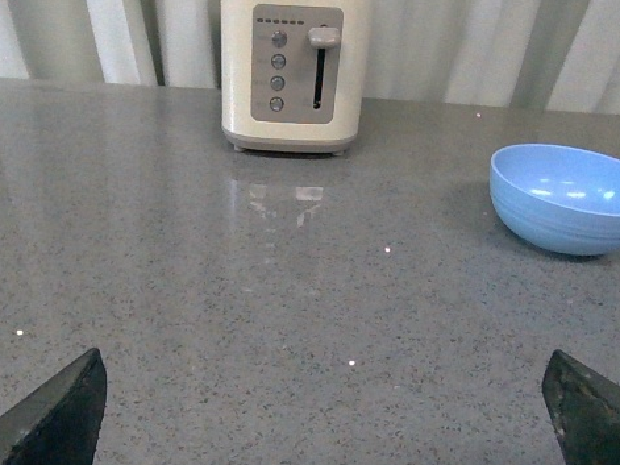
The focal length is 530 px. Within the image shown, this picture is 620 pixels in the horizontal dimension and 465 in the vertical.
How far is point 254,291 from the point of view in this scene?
362 mm

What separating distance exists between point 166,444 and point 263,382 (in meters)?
0.064

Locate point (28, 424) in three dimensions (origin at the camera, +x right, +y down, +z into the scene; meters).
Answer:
(-0.041, 0.028, 0.072)

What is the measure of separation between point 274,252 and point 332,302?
7.4 centimetres

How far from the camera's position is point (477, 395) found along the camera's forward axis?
0.295 m

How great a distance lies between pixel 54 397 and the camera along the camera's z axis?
79 millimetres

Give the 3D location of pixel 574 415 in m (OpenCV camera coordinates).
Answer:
(0.046, 0.032, 0.093)

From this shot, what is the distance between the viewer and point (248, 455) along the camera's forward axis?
0.247 metres

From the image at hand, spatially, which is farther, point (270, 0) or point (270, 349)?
point (270, 0)

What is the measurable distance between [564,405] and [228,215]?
1.252 ft

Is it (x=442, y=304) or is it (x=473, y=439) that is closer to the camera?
(x=473, y=439)

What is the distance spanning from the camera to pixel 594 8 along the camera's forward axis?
72.7cm

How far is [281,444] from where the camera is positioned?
254 mm

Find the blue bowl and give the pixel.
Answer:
(577, 198)

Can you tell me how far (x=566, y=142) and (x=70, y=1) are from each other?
2.344 ft

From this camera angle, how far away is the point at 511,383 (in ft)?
1.003

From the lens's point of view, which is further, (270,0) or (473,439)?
(270,0)

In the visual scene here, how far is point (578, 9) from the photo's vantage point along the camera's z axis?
74.9 centimetres
